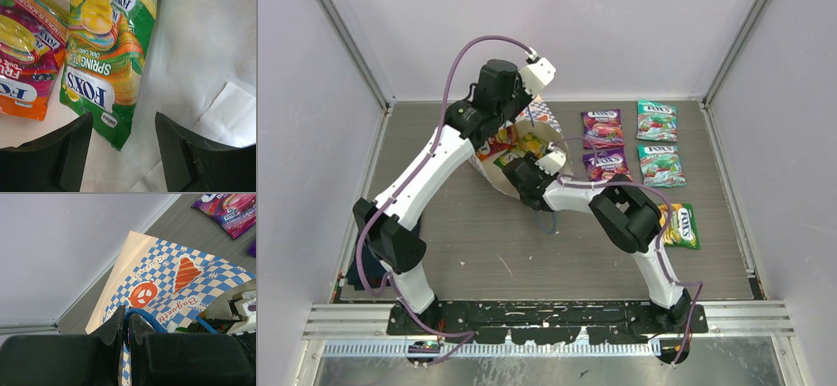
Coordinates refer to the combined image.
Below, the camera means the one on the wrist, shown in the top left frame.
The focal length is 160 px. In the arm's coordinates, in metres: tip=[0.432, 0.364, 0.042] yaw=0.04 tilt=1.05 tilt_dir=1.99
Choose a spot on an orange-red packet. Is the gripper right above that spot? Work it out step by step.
Orange-red packet: at (26, 60)
Spot straight below the gripper: (123, 116)
Gap right in the picture ≈ -0.134 m
Gap up in the picture ≈ 0.069 m
Picture right, in the arm's axes = (cos(yaw), sin(yaw)) = (cos(0.04), sin(0.04)) = (0.999, 0.040)
Picture up, in the arm's axes = (-sin(yaw), cos(yaw)) = (-0.040, 0.999)
Move = gap right * picture right + gap up * picture up = -0.134 * (0.999, 0.040) + 0.069 * (-0.040, 0.999) = (-0.137, 0.064) m
Goal = tip + move = (0.432, 0.364) + (-0.137, 0.064) = (0.295, 0.428) m
Length of the move = sqrt((-0.137)^2 + 0.064^2) = 0.151 m
Lined up (within 0.02 m)? 0.151 >= 0.02, so no
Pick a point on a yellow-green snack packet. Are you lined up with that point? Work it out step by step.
Yellow-green snack packet: at (106, 64)
Spot straight below the gripper: (123, 116)
Gap right in the picture ≈ -0.014 m
Gap up in the picture ≈ 0.050 m
Picture right, in the arm's axes = (cos(yaw), sin(yaw)) = (cos(0.04), sin(0.04)) = (0.999, 0.040)
Picture up, in the arm's axes = (-sin(yaw), cos(yaw)) = (-0.040, 0.999)
Move = gap right * picture right + gap up * picture up = -0.014 * (0.999, 0.040) + 0.050 * (-0.040, 0.999) = (-0.016, 0.049) m
Goal = tip + move = (0.432, 0.364) + (-0.016, 0.049) = (0.416, 0.413) m
Length of the move = sqrt((-0.016)^2 + 0.049^2) = 0.052 m
Lined up (within 0.02 m)? 0.052 >= 0.02, so no
